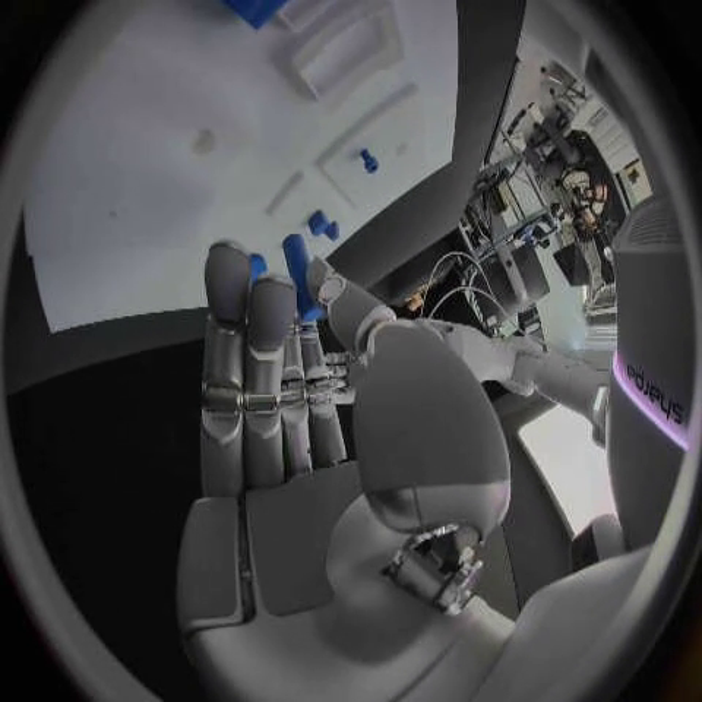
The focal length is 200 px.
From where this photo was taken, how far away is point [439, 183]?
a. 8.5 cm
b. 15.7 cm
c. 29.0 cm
c
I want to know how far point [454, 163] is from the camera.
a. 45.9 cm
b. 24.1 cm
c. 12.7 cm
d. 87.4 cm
b
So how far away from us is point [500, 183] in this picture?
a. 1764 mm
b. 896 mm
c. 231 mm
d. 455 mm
b
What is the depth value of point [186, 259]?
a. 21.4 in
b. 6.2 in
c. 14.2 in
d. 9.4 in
b
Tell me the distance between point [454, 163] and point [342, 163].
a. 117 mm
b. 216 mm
b
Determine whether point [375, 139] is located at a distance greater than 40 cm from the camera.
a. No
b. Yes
a
